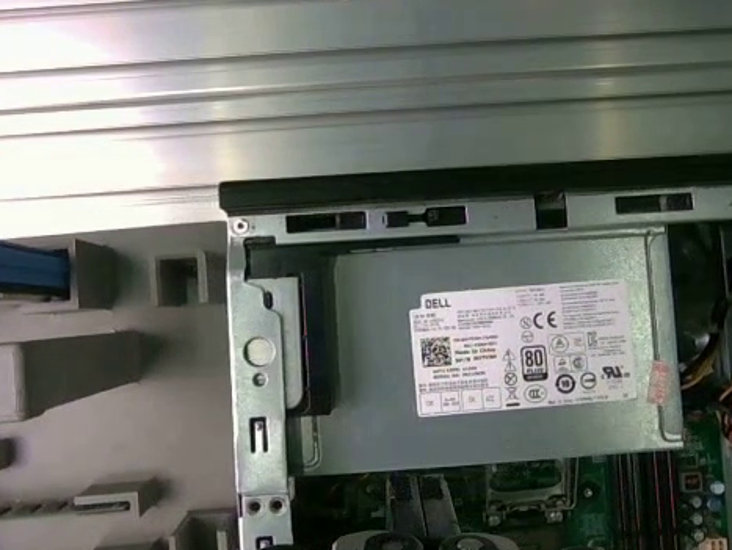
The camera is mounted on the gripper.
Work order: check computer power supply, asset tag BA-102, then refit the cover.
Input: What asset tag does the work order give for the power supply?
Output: Asset tag BA-102
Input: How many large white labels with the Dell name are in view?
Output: There is one large white label with the Dell name.
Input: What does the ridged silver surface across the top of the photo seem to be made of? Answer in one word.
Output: Metal
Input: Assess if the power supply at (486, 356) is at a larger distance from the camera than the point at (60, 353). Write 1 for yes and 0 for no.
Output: 0
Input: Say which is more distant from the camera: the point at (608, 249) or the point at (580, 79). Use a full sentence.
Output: Depth comparison of the point at (608, 249) and the point at (580, 79): the farther is the point at (580, 79).
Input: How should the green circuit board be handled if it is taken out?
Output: By its edges, with static protection.
